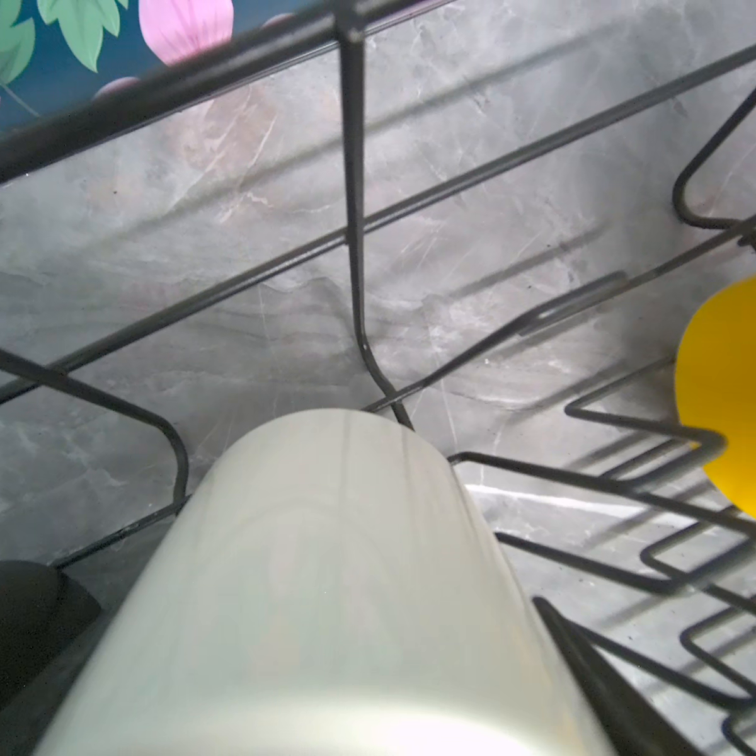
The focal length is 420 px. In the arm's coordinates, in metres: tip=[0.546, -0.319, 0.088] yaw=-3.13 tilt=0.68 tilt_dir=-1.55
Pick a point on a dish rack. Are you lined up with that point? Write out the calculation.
Dish rack: at (331, 27)
Going straight down, the gripper lands at: (332, 567)
Error right in the picture ≈ 0.001 m
Error up in the picture ≈ 0.089 m
Picture right, in the arm's axes = (cos(yaw), sin(yaw)) = (cos(-3.13), sin(-3.13)) = (-1.000, -0.012)
Picture up, in the arm's axes = (-sin(yaw), cos(yaw)) = (0.012, -1.000)
Move = error right × picture right + error up × picture up = 0.001 × (-1.000, -0.012) + 0.089 × (0.012, -1.000) = (0.000, -0.089) m
Goal = tip + move = (0.546, -0.319) + (0.000, -0.089) = (0.546, -0.408) m
Length of the move = √(0.000² + (-0.089)²) = 0.089 m
Lined up (within 0.02 m)? 0.089 ≥ 0.02, so no
